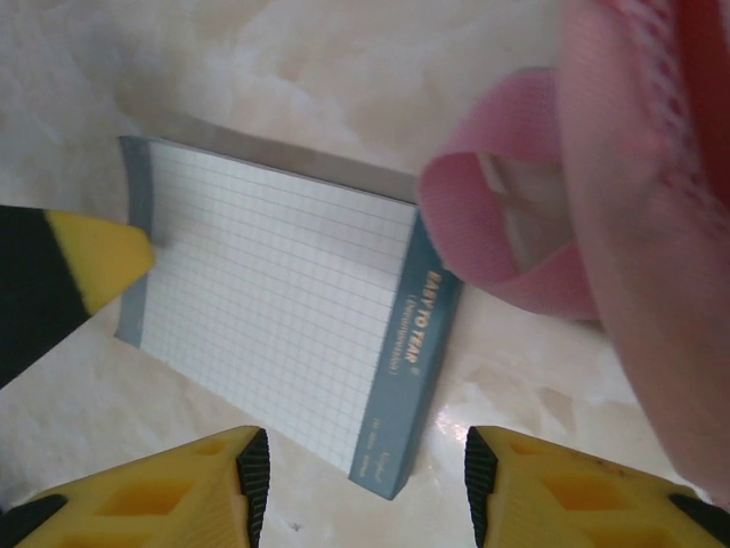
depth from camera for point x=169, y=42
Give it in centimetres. roughly 18.6cm
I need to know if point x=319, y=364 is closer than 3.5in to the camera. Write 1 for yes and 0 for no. 0
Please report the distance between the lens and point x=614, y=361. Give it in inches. roughly 4.7in
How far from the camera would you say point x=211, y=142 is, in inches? roughly 7.1in
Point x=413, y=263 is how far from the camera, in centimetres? roughly 13.0cm
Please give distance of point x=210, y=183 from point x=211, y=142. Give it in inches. roughly 0.9in
